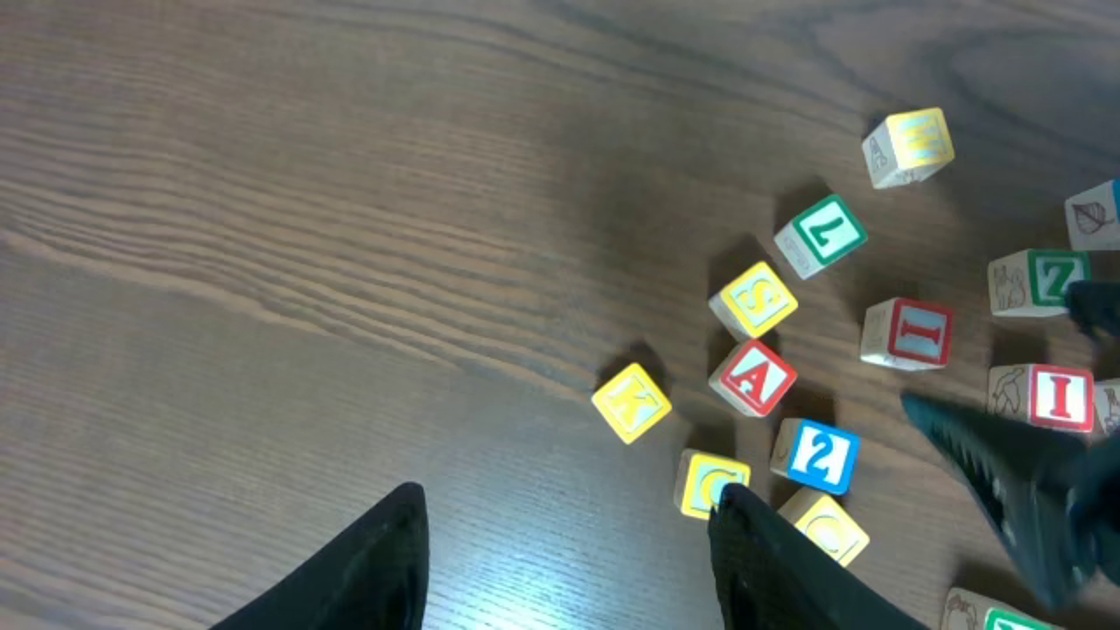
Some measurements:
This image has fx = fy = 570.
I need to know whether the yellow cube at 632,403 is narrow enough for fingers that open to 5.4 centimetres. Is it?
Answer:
yep
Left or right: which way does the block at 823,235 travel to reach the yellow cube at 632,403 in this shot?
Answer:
left
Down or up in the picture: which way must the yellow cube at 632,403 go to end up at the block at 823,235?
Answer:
up
